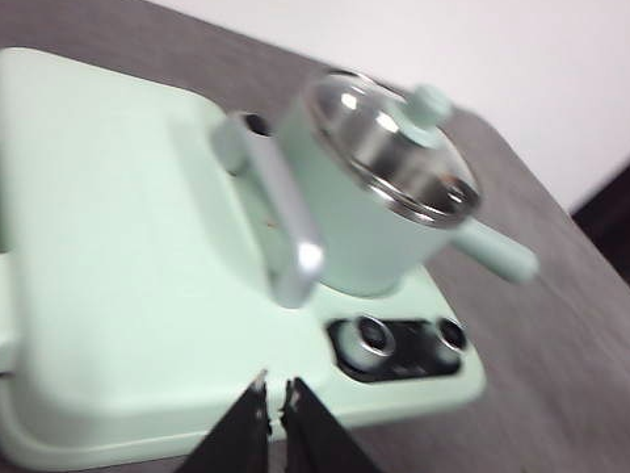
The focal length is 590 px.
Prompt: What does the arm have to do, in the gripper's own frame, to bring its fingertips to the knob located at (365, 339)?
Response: Right 5.5 centimeters, down 11.4 centimeters, forward 23.5 centimeters

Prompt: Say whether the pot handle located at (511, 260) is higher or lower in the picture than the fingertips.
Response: Higher

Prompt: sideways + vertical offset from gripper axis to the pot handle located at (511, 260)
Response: Right 18.7 centimeters, down 10.2 centimeters

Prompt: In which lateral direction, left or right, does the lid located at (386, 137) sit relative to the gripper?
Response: Right

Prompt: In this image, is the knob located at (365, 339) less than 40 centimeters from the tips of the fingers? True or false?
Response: True

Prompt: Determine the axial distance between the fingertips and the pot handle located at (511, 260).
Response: 34.5 centimeters

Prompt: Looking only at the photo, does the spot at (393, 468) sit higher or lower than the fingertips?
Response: Lower

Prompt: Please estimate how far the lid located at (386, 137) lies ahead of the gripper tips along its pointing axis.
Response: 31.1 centimeters

